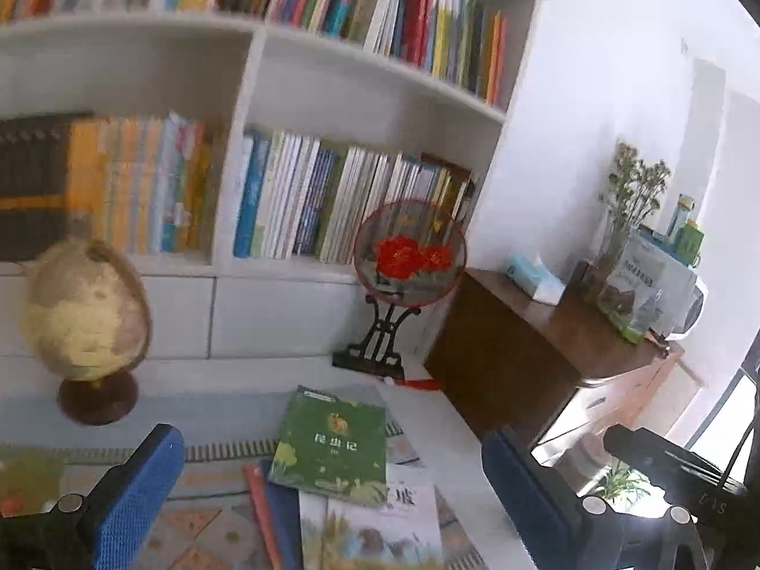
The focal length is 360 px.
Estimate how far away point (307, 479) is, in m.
0.452
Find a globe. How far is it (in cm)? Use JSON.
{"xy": [84, 313], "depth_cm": 33.8}
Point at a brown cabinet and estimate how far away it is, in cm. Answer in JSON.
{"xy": [521, 354], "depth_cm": 59.7}
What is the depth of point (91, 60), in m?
0.414
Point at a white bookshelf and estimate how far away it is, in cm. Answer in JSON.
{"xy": [228, 168], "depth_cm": 47.6}
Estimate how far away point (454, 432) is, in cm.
63.8
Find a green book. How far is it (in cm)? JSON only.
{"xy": [334, 440], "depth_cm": 53.2}
